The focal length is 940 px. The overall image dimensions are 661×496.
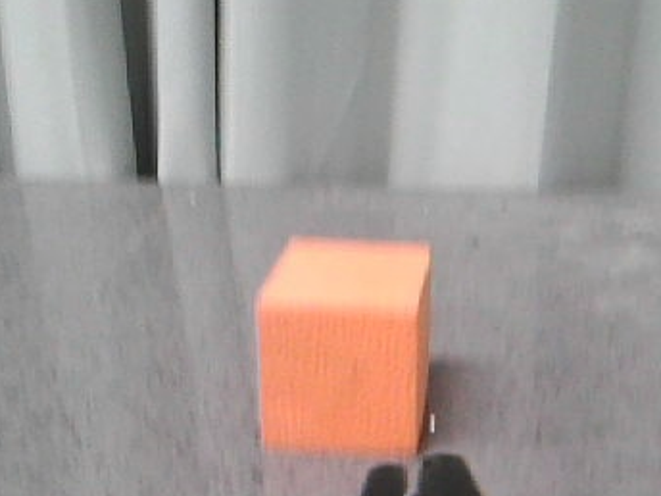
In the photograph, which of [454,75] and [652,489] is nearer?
[652,489]

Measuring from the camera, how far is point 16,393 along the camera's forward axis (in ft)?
1.344

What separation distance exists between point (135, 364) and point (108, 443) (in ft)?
0.210

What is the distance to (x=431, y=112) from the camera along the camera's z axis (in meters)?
0.659

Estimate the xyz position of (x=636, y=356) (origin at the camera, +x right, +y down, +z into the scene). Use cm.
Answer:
(14.1, 5.0, 42.4)

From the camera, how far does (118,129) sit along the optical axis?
69.3 centimetres

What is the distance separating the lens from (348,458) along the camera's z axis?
0.355 m

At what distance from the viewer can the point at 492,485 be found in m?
0.335

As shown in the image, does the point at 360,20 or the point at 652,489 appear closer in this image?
the point at 652,489

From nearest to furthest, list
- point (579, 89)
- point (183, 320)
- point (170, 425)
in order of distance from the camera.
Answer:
point (170, 425), point (183, 320), point (579, 89)

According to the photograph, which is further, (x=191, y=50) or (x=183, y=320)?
(x=191, y=50)

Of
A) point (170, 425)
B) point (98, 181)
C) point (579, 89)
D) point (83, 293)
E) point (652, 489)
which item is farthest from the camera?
point (98, 181)

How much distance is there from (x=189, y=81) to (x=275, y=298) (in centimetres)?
35.1

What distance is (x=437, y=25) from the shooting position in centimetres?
63.6

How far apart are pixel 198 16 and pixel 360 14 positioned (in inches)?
4.21

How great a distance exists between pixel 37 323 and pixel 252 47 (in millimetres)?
255

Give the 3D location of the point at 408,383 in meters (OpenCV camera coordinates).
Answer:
(0.028, 0.050, 0.344)

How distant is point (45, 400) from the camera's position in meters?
0.402

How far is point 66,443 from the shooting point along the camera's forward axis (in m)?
0.371

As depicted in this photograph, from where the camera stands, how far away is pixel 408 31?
0.642 m

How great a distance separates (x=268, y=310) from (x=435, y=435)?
0.085m

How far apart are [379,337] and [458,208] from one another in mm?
300

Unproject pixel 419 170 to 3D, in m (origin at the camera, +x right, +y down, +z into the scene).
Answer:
(0.064, -0.056, 0.676)
